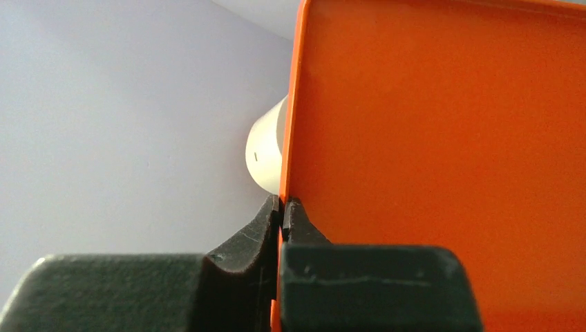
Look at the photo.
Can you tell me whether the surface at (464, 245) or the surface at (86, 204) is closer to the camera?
surface at (464, 245)
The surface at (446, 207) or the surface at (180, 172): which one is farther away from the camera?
surface at (180, 172)
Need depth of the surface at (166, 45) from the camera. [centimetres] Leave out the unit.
73.0
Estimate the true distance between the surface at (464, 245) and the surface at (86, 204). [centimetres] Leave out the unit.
74.5
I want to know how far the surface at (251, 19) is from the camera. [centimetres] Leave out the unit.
81.4
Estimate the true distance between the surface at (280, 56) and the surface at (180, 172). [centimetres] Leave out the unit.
42.7
